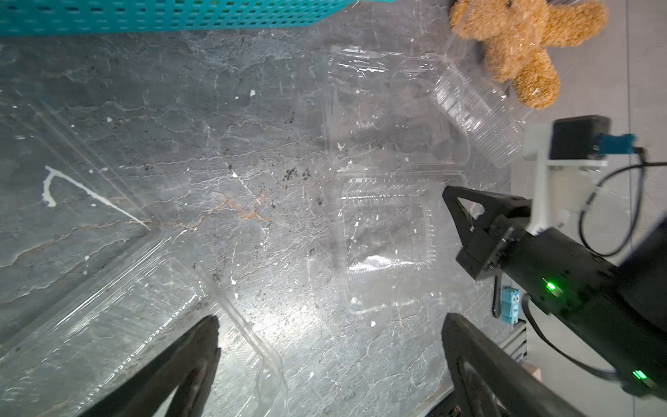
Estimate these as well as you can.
What 3D move, in the hand's own frame, puts the fingertips on the teal basket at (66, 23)? No need to be exact. Answer: 17 cm to the left, 11 cm up, 12 cm forward
